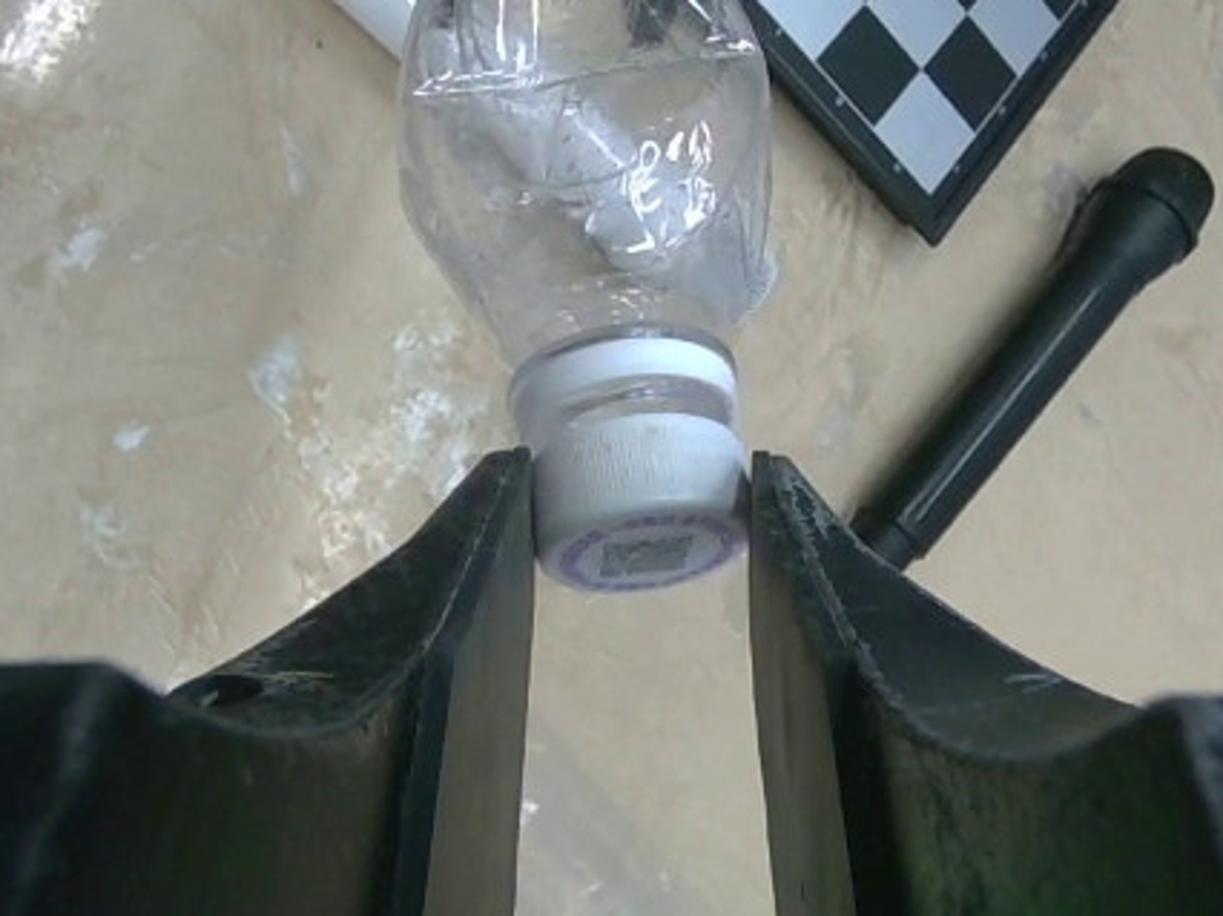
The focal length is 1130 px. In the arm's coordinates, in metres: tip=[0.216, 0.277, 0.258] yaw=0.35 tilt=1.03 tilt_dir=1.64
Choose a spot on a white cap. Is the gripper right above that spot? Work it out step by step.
White cap: at (635, 492)
Going straight down, the gripper lands at: (643, 480)
Error right in the image ≈ -0.007 m
Error up in the image ≈ -0.001 m
Image right, in the arm's axes = (cos(yaw), sin(yaw)) = (cos(0.35), sin(0.35)) = (0.939, 0.343)
Image up, in the arm's axes = (-sin(yaw), cos(yaw)) = (-0.343, 0.939)
Move = error right * image right + error up * image up = -0.007 * (0.939, 0.343) + (-0.001) * (-0.343, 0.939) = (-0.006, -0.003) m
Target = tip + move = (0.216, 0.277) + (-0.006, -0.003) = (0.210, 0.274) m
Length of the move = sqrt((-0.006)^2 + (-0.003)^2) = 0.007 m
Lined up (within 0.02 m)? 0.007 < 0.02, so yes
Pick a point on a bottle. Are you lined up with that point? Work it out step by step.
Bottle: at (584, 67)
Going straight down, the gripper lands at: (643, 480)
Error right in the image ≈ -0.005 m
Error up in the image ≈ 0.059 m
Image right, in the arm's axes = (cos(yaw), sin(yaw)) = (cos(0.35), sin(0.35)) = (0.939, 0.343)
Image up, in the arm's axes = (-sin(yaw), cos(yaw)) = (-0.343, 0.939)
Move = error right * image right + error up * image up = -0.005 * (0.939, 0.343) + 0.059 * (-0.343, 0.939) = (-0.025, 0.054) m
Target = tip + move = (0.216, 0.277) + (-0.025, 0.054) = (0.191, 0.331) m
Length of the move = sqrt((-0.025)^2 + 0.054^2) = 0.060 m
Lined up (within 0.02 m)? 0.060 >= 0.02, so no
